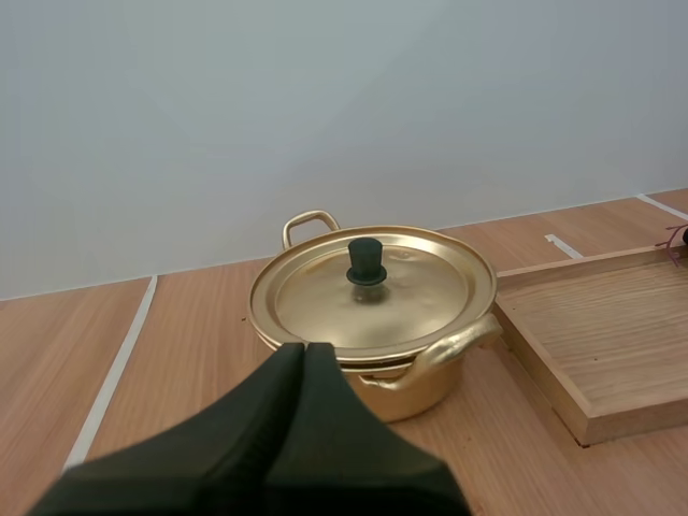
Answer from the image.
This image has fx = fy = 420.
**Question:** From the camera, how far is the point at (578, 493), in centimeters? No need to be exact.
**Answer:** 22 cm, roughly.

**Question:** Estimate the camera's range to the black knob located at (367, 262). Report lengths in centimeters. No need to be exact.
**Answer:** 28 cm.

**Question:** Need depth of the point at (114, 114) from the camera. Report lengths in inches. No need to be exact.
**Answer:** The camera is 16 in from the point at (114, 114).

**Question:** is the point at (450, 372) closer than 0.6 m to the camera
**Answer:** Yes.

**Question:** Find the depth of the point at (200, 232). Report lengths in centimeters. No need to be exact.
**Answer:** Depth: 47 cm.

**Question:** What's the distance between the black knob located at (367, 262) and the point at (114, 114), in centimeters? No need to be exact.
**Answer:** It comes to 30 cm.

